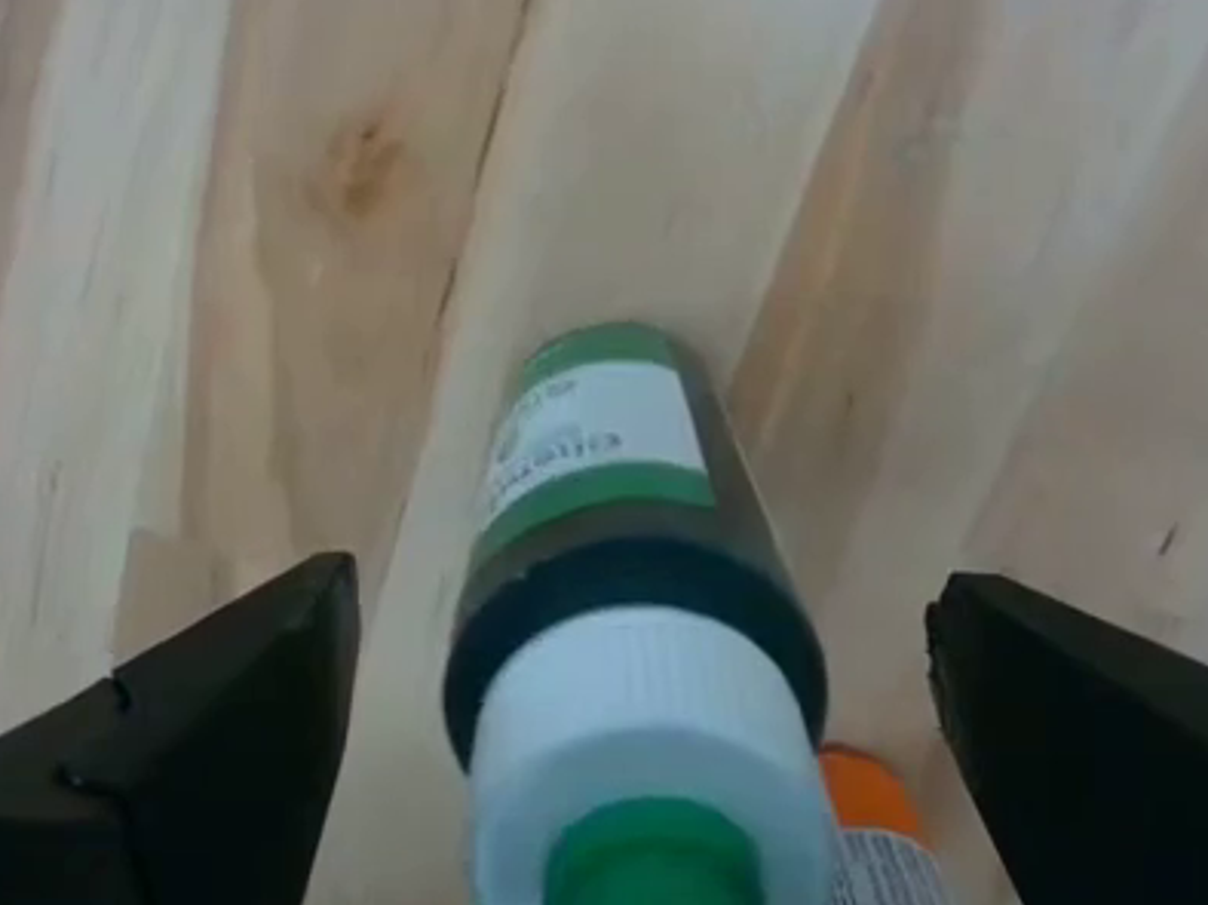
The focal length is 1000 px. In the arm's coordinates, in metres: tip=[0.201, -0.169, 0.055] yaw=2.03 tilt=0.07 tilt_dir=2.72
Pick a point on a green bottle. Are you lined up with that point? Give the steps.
Green bottle: at (617, 590)
Going straight down, the gripper lands at: (655, 603)
Offset right in the picture ≈ -0.007 m
Offset up in the picture ≈ 0.013 m
Picture right, in the arm's axes = (cos(yaw), sin(yaw)) = (cos(2.03), sin(2.03)) = (-0.443, 0.896)
Picture up, in the arm's axes = (-sin(yaw), cos(yaw)) = (-0.896, -0.443)
Move = offset right · picture right + offset up · picture up = -0.007 · (-0.443, 0.896) + 0.013 · (-0.896, -0.443) = (-0.009, -0.012) m
Target = tip + move = (0.201, -0.169) + (-0.009, -0.012) = (0.192, -0.181) m
Distance to move = √((-0.009)² + (-0.012)²) = 0.015 m
Lined up (within 0.02 m)? 0.015 < 0.02, so yes
